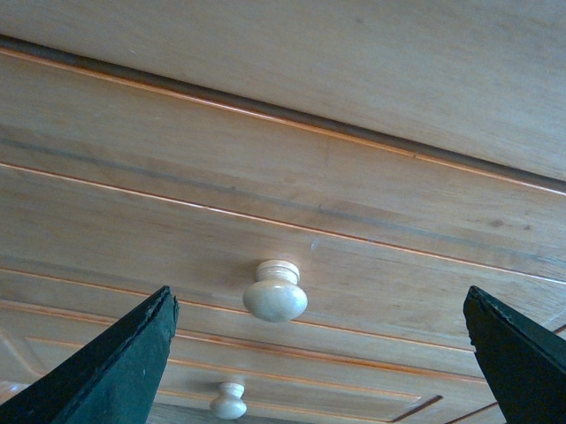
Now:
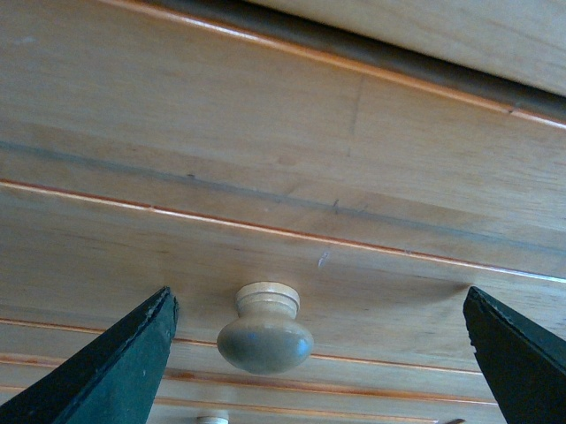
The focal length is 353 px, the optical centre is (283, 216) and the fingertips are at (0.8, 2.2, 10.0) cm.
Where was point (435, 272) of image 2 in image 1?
[391, 256]
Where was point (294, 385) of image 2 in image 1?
[297, 352]
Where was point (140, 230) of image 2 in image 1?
[198, 221]
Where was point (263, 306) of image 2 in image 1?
[274, 275]
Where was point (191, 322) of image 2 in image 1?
[223, 291]
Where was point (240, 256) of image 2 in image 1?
[260, 240]
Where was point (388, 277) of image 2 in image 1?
[359, 259]
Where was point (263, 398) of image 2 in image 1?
[273, 365]
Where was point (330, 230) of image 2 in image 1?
[318, 224]
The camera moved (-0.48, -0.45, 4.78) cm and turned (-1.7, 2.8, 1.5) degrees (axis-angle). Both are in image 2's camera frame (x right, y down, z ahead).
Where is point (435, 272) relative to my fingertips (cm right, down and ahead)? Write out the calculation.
Same point in image 1: (391, 256)
Lens distortion: small
Without the rotation = (391, 256) rotated by (1.7, -2.8, -1.5) degrees = (373, 242)
Shift in x = 373 − 435 = -62 px
Pixels from centre = 373 − 283 = 90 px
Depth = (focal length × move right − pixels from centre × move ahead) / shift = (353 × (-0.48) − 90 × 4.78) / (-62) = (-169.44 − 430.2) / (-62) = -599.64 / (-62) = 9.7 cm
Right of the camera = (x − centre x) × depth / focal length = (435 − 283) × 9.7 / 353 = 4.2 cm
Down from the camera = (y − centre y) × depth / focal length = (272 − 216) × 9.7 / 353 = 1.5 cm
Offset = (right, down, depth) − fingertips = (4.2, 1.5, 9.7) − (0.8, 2.2, 10.0) = (3.4, -0.7, -0.3) cm
Between the fingers? maybe
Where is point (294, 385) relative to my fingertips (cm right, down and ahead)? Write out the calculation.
Same point in image 1: (297, 352)
Lens distortion: small
Without the rotation = (297, 352) rotated by (1.7, -2.8, -1.5) degrees = (283, 340)
Shift in y = 340 − 385 = -45 px
Pixels from centre = 340 − 216 = 124 px
Depth = (focal length × move down − pixels from centre × move ahead) / shift = (353 × (-0.45) − 124 × 4.78) / (-45) = (-158.85 − 592.72) / (-45) = -751.57 / (-45) = 16.7 cm
Right of the camera = (x − centre x) × depth / focal length = (294 − 283) × 16.7 / 353 = 0.5 cm
Down from the camera = (y − centre y) × depth / focal length = (385 − 216) × 16.7 / 353 = 8.0 cm
Offset = (right, down, depth) − fingertips = (0.5, 8.0, 16.7) − (0.8, 2.2, 10.0) = (-0.3, 5.8, 6.7) cm
Between the fingers? no
